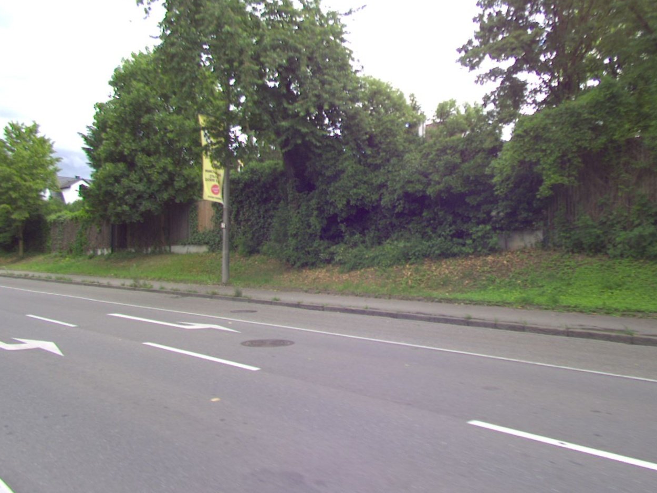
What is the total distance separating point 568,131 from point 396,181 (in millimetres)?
6915

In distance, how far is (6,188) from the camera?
1828 inches

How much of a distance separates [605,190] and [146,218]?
28.6 metres

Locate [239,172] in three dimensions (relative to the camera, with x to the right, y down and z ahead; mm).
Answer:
(-4360, -3562, 26454)

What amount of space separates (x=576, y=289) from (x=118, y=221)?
26759mm

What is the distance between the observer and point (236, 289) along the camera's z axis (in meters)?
19.5

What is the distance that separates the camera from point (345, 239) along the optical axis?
21.1 m

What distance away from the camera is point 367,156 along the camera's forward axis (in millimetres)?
20208

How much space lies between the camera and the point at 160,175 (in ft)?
97.2

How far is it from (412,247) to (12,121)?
4425cm

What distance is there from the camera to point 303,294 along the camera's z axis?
17.5 m

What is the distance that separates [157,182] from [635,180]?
24449 millimetres

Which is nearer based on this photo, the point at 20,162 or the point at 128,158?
the point at 128,158

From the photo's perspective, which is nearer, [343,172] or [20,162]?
[343,172]

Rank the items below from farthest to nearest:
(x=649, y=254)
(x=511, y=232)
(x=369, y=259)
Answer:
(x=369, y=259) → (x=511, y=232) → (x=649, y=254)

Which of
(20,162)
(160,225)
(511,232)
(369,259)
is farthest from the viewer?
(20,162)

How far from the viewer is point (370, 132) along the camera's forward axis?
19934mm

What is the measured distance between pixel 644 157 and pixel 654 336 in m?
7.49

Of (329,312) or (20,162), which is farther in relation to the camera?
(20,162)

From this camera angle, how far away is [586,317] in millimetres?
10595

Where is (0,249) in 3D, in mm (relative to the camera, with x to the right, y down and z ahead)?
(-32924, 244, 56249)

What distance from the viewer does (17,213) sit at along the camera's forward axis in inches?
1826

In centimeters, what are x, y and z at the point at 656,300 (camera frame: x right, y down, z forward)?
(736, 118, 1117)
